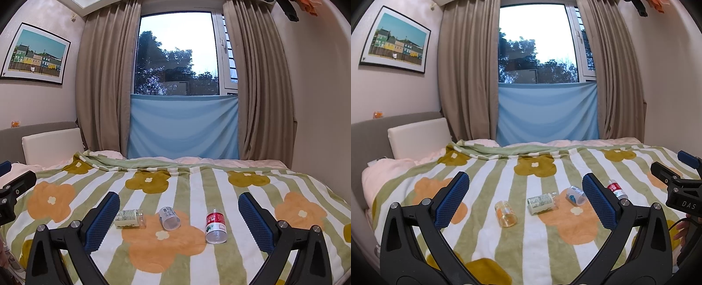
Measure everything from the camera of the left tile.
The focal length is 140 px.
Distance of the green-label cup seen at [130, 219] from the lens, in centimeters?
40.3
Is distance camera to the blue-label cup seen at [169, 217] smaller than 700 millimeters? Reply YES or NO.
YES
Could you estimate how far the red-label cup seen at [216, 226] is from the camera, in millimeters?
347
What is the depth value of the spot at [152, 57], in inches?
49.5
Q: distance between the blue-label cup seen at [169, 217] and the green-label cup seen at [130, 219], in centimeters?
12.9
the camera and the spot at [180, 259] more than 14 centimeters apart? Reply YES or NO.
YES
